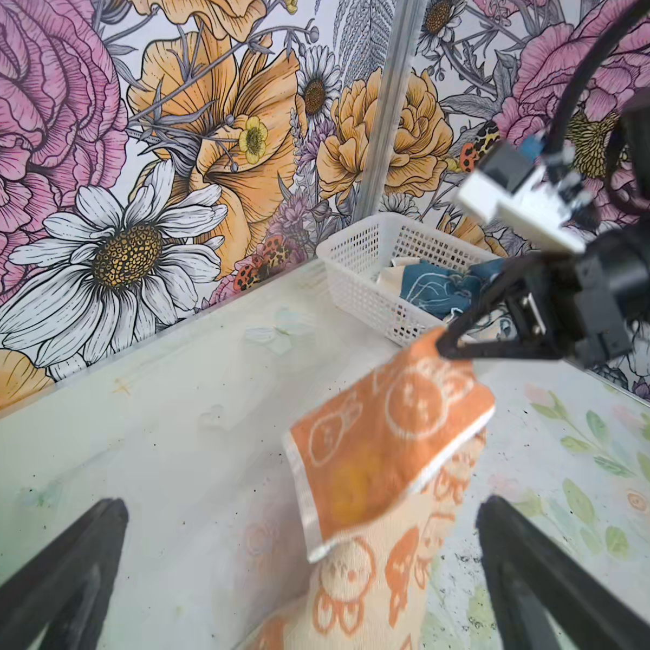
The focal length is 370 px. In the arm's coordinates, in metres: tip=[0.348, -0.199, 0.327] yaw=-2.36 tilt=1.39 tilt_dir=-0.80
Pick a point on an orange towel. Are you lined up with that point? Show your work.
Orange towel: pixel (380, 449)
Going straight down, the gripper lands: below the picture
Offset right in the picture ≈ 0.070 m
Offset up in the picture ≈ 0.111 m
Picture right, in the arm's axes = (cos(yaw), sin(yaw)) = (cos(-2.36), sin(-2.36)) = (-0.710, -0.704)
Picture up, in the arm's axes = (-sin(yaw), cos(yaw)) = (0.704, -0.710)
Move = offset right × picture right + offset up × picture up = 0.070 × (-0.710, -0.704) + 0.111 × (0.704, -0.710) = (0.028, -0.128) m
New position = tip + move = (0.348, -0.199) + (0.028, -0.128) = (0.376, -0.327) m
Distance to move = √(0.028² + (-0.128)²) = 0.131 m
Lined up (within 0.02 m)? 0.131 ≥ 0.02, so no
